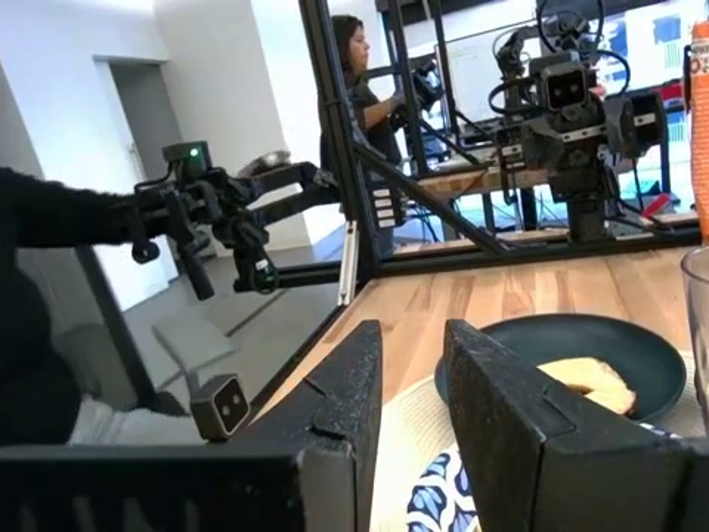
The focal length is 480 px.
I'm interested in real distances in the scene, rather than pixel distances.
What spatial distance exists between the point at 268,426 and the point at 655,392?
0.386 metres

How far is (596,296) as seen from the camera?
575 mm

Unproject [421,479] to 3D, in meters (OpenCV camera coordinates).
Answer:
(0.041, 0.128, 0.287)

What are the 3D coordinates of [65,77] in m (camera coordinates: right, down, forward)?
(-2.123, -1.391, 3.667)

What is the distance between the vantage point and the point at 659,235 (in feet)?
2.204

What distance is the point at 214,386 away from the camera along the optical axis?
0.451m

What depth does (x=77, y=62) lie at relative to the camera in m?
3.761

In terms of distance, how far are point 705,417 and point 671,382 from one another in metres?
0.091

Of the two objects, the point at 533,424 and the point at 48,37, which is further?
the point at 48,37

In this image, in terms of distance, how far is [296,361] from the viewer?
59.1cm

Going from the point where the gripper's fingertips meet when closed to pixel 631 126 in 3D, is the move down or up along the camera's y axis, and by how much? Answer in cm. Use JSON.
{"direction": "up", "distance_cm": 17.5}

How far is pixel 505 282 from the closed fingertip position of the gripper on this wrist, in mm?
610

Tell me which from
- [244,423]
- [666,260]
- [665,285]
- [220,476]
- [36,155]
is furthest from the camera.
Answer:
[36,155]

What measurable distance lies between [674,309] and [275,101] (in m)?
4.226

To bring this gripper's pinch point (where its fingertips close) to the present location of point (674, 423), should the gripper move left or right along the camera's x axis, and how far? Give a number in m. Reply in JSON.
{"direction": "right", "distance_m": 0.211}

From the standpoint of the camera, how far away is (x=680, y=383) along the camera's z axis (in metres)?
0.335

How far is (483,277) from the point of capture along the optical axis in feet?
2.376

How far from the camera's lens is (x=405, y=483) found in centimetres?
34.6

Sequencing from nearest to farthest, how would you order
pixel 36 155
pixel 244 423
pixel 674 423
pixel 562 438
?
pixel 562 438 → pixel 674 423 → pixel 244 423 → pixel 36 155

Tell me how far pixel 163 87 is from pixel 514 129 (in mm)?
4849

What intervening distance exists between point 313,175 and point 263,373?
38.1 centimetres

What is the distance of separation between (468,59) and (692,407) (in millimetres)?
4248

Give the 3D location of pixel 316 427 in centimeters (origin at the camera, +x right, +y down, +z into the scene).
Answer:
(-0.5, 2.1, 6.2)

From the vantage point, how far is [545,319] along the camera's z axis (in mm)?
474

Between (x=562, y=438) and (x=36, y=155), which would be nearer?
(x=562, y=438)

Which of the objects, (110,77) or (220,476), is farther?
(110,77)

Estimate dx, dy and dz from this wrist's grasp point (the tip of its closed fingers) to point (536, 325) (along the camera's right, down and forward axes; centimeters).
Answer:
(16.6, 4.1, 36.4)
